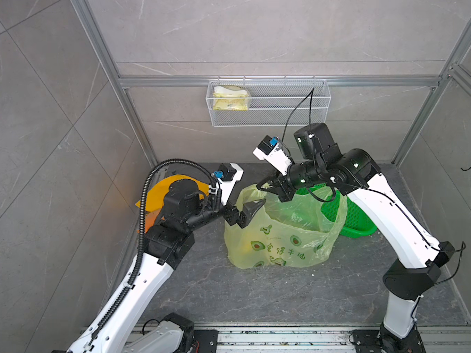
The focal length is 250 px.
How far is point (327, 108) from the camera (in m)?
0.90
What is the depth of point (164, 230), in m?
0.50
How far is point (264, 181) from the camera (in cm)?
62.1
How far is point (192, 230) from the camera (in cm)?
54.9
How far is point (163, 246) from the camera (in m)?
0.48
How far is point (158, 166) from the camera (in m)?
0.47
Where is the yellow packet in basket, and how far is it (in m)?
(221, 101), 0.880 m
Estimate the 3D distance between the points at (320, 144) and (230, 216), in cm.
25.3
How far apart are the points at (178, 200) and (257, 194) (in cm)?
23.9
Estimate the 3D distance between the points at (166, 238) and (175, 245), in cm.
2.5
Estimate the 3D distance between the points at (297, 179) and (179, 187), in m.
0.25
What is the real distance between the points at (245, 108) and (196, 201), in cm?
47.8
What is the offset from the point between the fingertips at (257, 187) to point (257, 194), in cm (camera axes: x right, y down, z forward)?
0.0, 1.8, 0.7
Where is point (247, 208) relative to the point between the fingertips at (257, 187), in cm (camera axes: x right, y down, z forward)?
-2.1, 4.6, -9.0
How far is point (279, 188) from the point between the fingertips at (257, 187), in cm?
10.6
